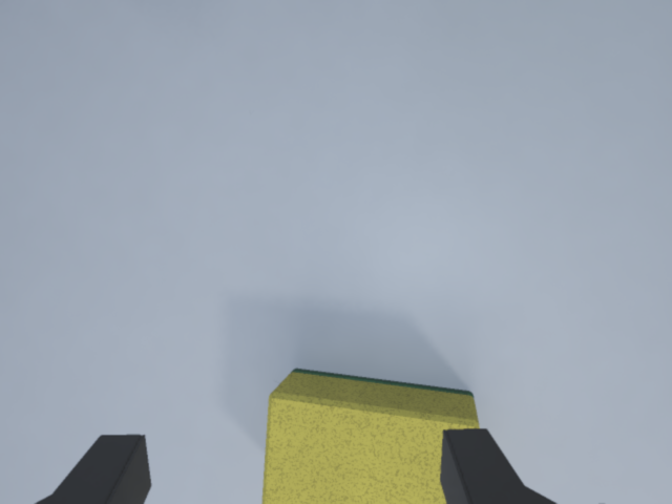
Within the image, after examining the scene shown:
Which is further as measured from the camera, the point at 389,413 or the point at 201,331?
the point at 201,331

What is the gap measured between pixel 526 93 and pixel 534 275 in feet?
0.267

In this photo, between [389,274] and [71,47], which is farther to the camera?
[71,47]

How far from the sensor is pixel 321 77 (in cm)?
25.7

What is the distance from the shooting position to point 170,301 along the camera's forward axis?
280mm

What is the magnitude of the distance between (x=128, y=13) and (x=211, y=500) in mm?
255

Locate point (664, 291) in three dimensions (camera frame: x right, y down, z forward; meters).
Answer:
(0.143, 0.017, 0.235)

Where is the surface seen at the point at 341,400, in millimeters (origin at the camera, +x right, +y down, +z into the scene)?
(2, 63, 228)

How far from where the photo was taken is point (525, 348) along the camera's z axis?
248 mm

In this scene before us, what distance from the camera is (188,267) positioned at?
0.277m

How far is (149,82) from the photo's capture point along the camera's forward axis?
274mm

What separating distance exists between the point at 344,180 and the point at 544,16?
0.372 feet

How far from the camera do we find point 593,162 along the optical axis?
237 mm

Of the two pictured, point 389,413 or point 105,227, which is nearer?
point 389,413

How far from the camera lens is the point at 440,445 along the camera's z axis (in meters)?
0.218

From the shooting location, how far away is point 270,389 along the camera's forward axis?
0.273 metres

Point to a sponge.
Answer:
(358, 439)

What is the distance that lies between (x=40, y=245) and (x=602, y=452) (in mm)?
300
